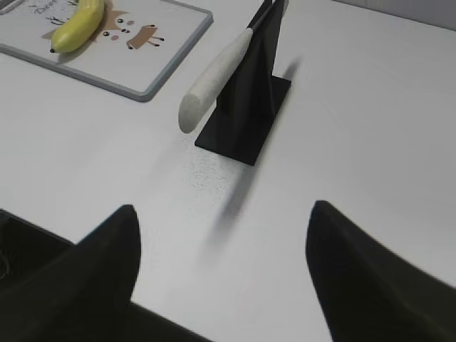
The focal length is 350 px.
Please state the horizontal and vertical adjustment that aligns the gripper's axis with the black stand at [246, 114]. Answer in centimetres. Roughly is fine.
right: 3 centimetres / down: 5 centimetres
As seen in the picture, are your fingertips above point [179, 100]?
no
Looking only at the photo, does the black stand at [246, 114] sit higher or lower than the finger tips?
higher
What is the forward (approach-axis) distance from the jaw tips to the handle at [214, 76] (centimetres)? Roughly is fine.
19 centimetres
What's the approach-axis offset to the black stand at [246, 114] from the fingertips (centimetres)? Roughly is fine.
30 centimetres
